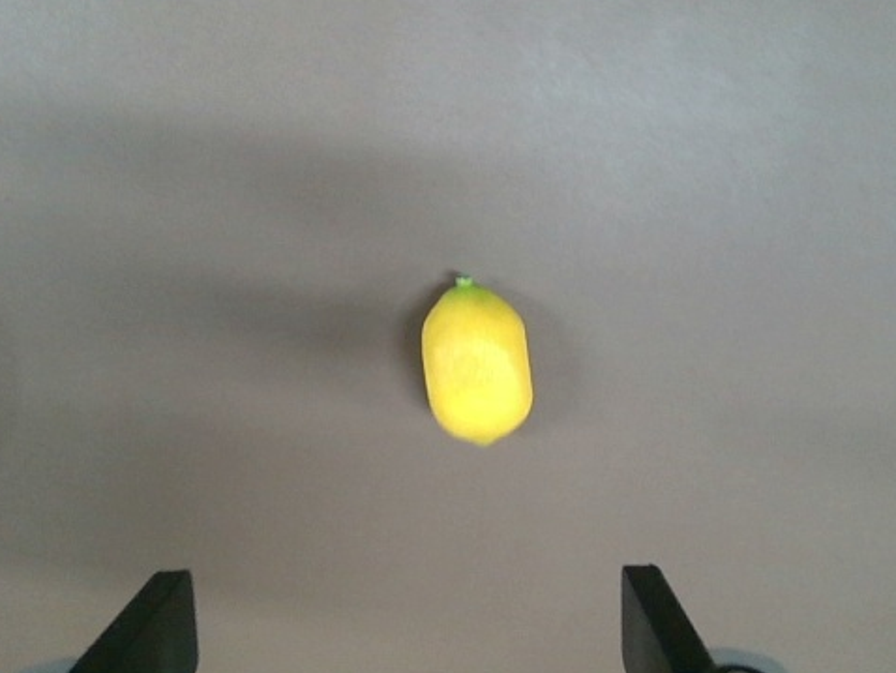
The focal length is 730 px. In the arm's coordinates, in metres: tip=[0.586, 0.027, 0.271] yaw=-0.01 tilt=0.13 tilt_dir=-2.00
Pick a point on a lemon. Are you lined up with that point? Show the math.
Lemon: at (473, 336)
Where the gripper would land: (454, 333)
Offset right in the picture ≈ 0.010 m
Offset up in the picture ≈ -0.002 m
Picture right, in the arm's axes = (cos(yaw), sin(yaw)) = (cos(-0.01), sin(-0.01)) = (1.000, -0.010)
Picture up, in the arm's axes = (-sin(yaw), cos(yaw)) = (0.010, 1.000)
Move = offset right · picture right + offset up · picture up = 0.010 · (1.000, -0.010) + (-0.002) · (0.010, 1.000) = (0.010, -0.002) m
New position = tip + move = (0.586, 0.027) + (0.010, -0.002) = (0.596, 0.025) m
Length of the move = √(0.010² + (-0.002)²) = 0.010 m
Lined up (within 0.02 m)? 0.010 < 0.02, so yes
